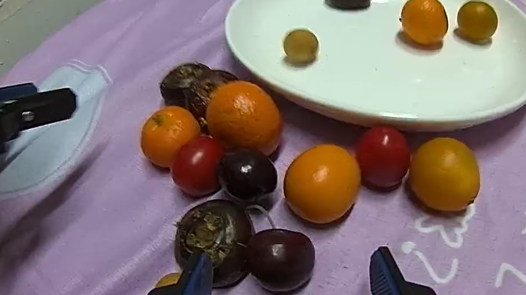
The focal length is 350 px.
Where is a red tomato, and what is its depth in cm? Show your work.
Pixel: (382, 151)
Opposite edges: (383, 126), (383, 188)
Size in pixels = 188 − 126 = 62 px
Actual size ≈ 3.1 cm
Depth = focal length × actual size ÷ size in pixels = 350 × 3.1 ÷ 62 = 17.5 cm
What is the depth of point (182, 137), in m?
0.192
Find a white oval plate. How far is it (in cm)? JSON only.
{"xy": [366, 77], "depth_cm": 23.3}
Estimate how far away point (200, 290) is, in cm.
10.6
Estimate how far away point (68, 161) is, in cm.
21.2
